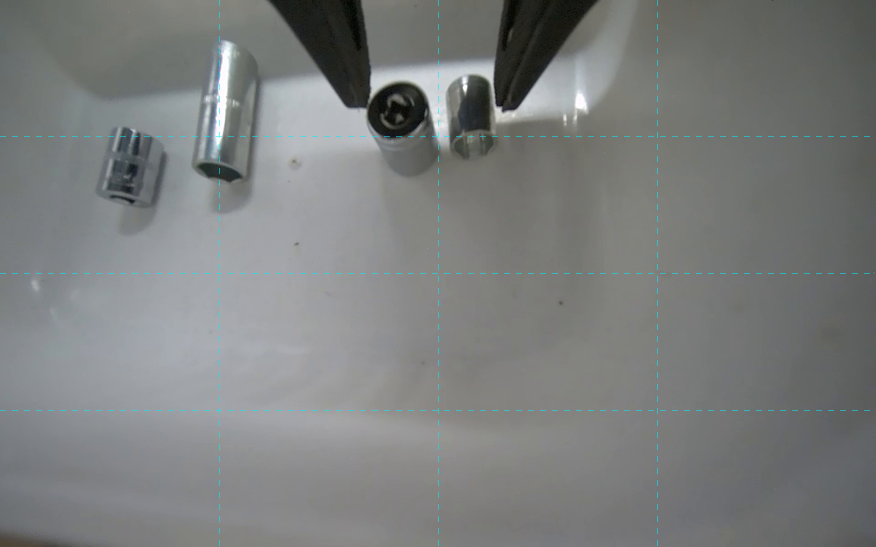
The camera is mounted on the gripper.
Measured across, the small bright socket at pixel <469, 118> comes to 1.5 centimetres.
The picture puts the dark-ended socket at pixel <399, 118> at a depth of 9.2 centimetres.
